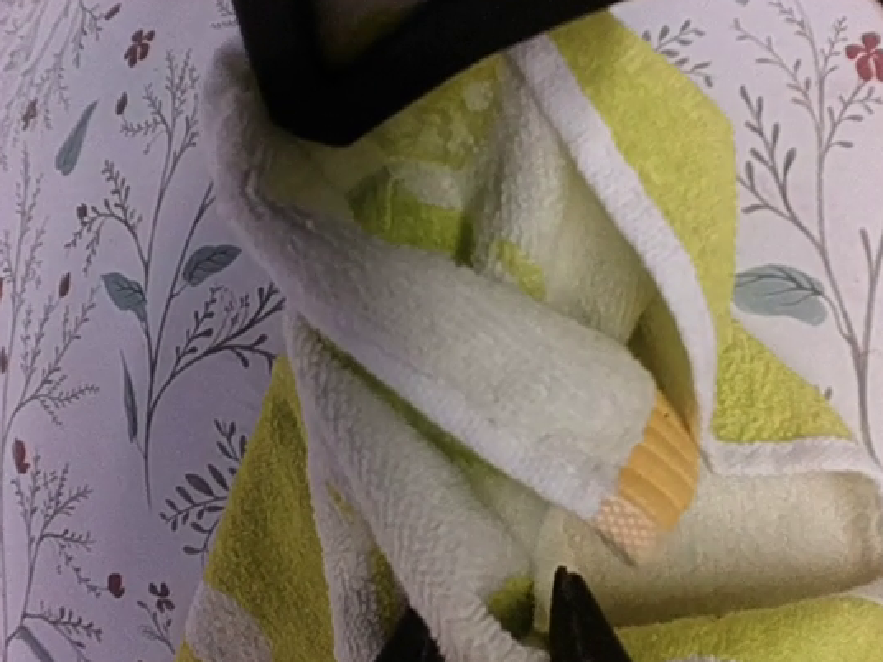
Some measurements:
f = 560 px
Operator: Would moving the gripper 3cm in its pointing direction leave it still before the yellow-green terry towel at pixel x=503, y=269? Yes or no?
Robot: no
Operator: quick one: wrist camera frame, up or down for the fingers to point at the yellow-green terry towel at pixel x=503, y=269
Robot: up
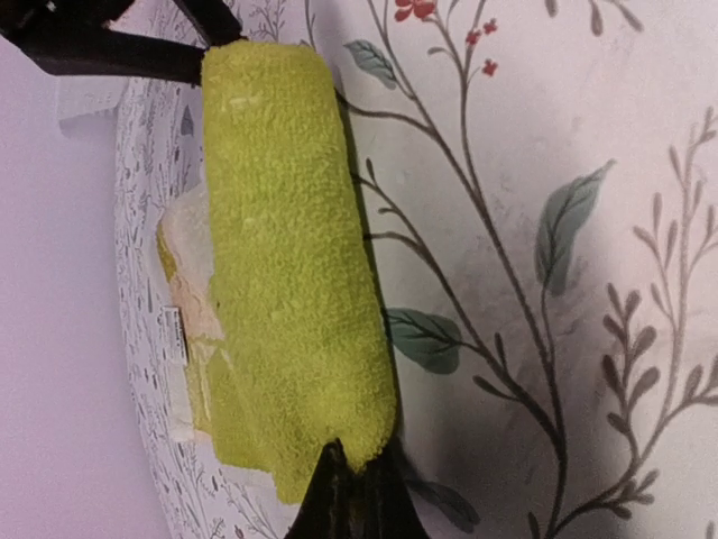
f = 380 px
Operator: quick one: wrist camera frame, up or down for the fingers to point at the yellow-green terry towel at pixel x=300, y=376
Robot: up
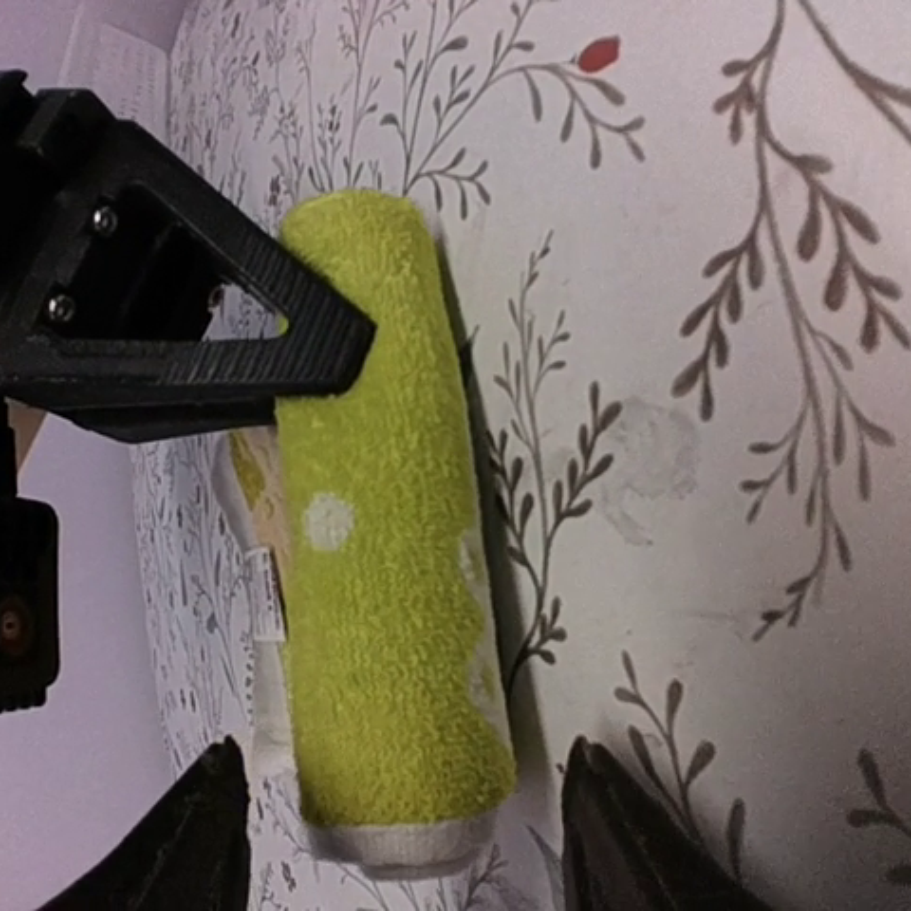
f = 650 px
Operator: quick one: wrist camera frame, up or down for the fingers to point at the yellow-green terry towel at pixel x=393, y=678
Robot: up
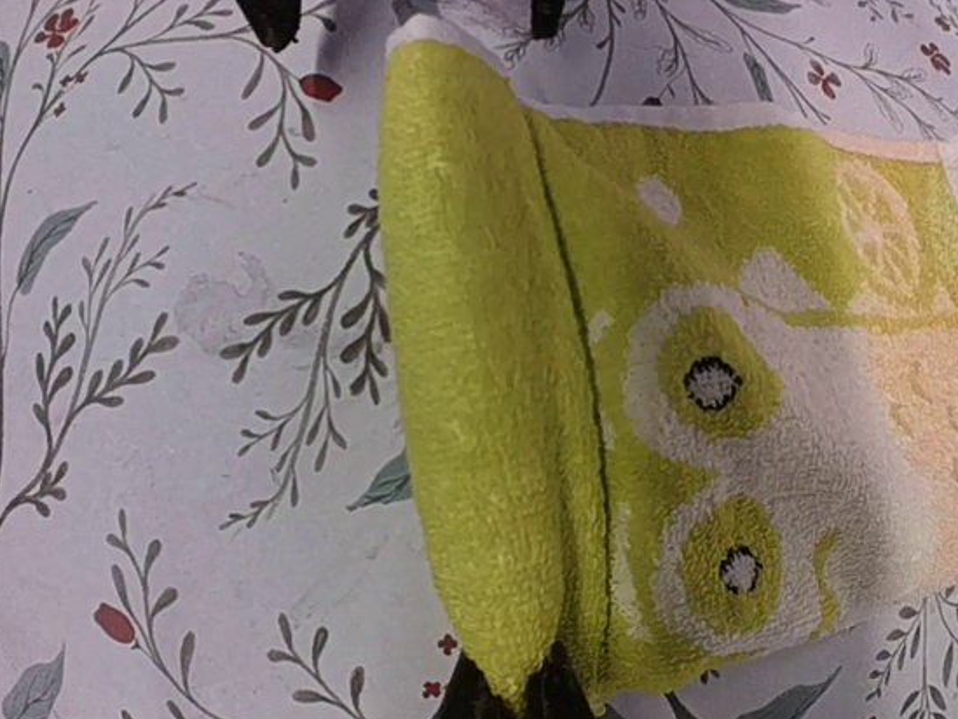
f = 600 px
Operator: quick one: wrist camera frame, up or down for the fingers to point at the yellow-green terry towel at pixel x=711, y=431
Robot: up
